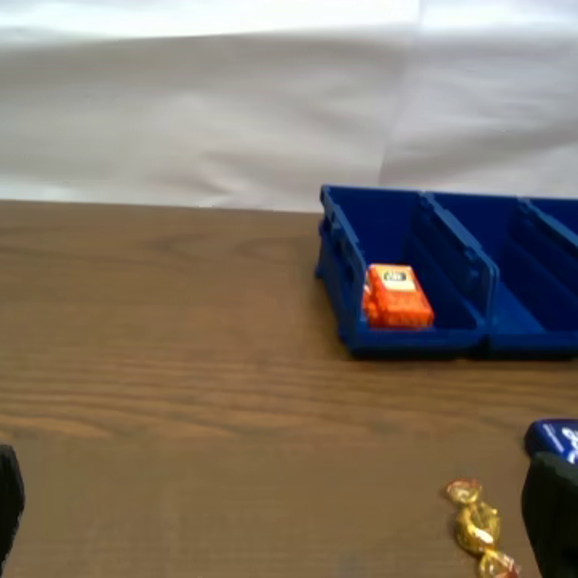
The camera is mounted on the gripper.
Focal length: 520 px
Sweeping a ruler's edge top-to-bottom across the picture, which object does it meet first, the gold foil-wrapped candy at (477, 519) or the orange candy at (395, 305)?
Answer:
The orange candy.
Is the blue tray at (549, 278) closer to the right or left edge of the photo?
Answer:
Right.
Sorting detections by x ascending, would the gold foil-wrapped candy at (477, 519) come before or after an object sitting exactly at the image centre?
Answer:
After.
